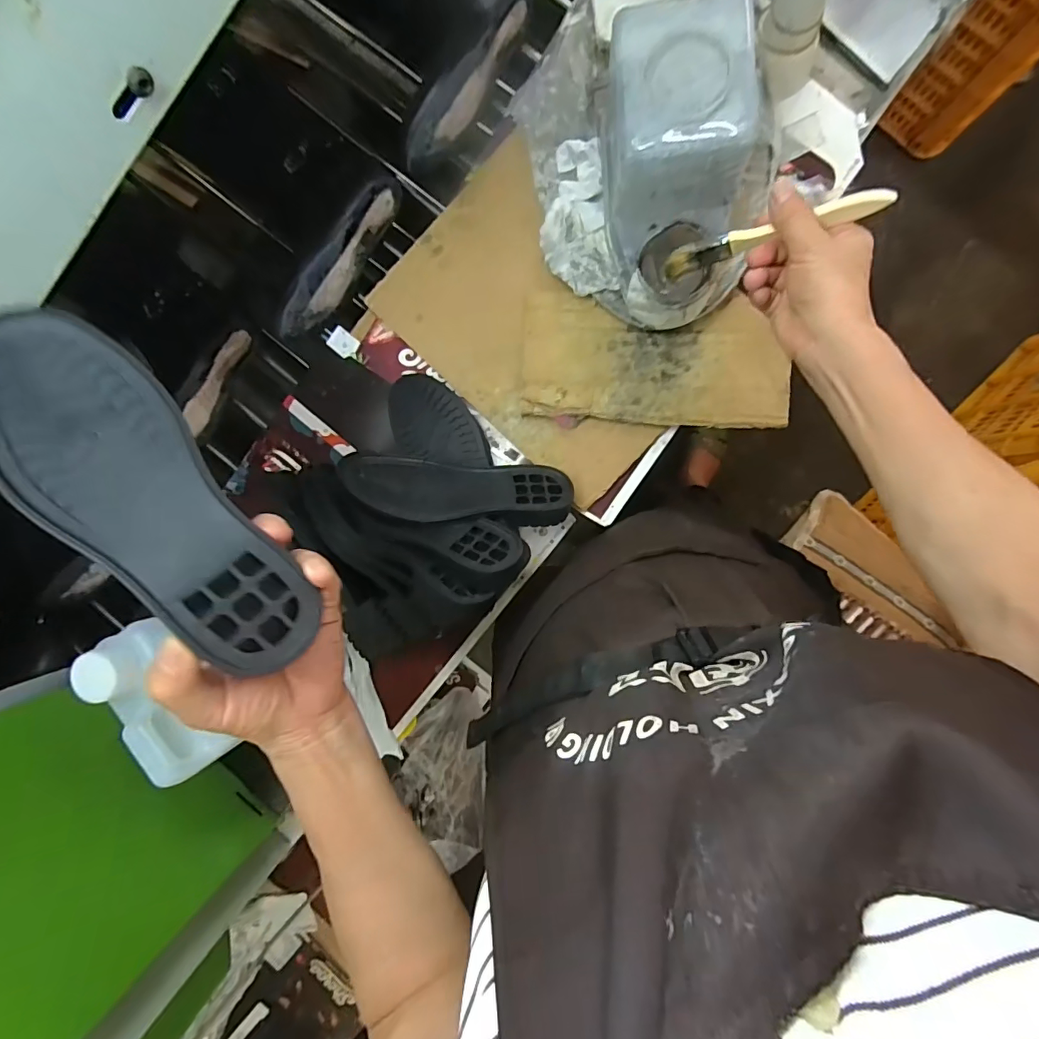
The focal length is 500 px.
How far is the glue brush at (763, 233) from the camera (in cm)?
37.6
